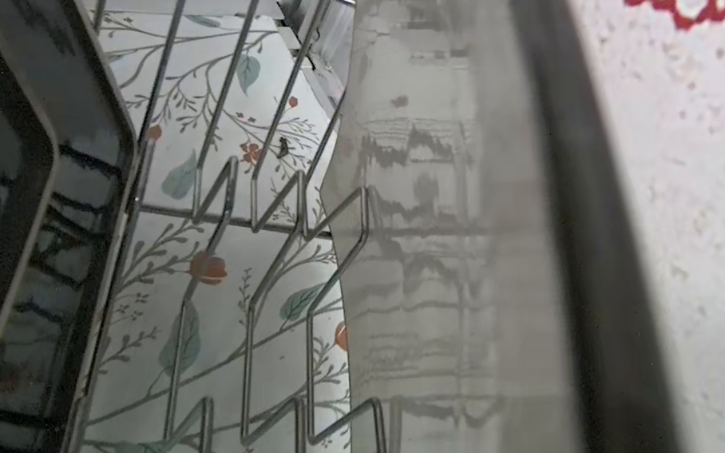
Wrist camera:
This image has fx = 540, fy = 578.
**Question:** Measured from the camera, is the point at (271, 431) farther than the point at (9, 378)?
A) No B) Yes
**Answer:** B

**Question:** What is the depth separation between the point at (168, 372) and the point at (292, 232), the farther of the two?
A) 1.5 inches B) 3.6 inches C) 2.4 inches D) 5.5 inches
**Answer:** C

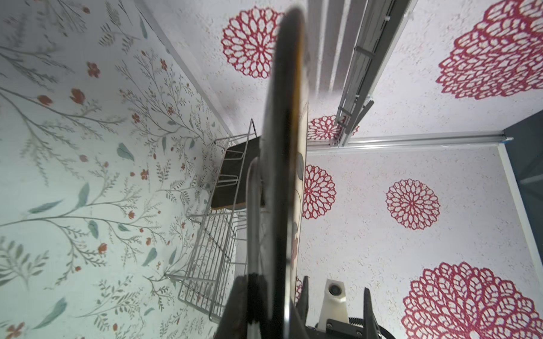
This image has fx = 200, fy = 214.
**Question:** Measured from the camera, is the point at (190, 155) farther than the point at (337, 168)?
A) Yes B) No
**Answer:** B

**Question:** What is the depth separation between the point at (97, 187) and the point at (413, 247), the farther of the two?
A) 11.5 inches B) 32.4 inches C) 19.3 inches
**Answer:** C

